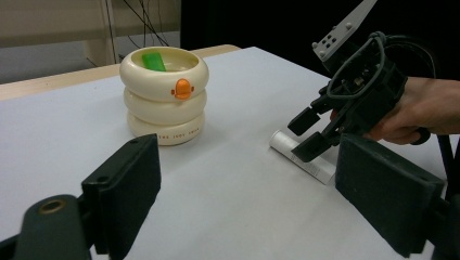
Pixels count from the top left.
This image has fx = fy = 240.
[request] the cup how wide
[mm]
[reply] 95
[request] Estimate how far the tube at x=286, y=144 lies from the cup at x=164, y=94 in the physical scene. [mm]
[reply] 163
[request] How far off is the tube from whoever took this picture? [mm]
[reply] 302
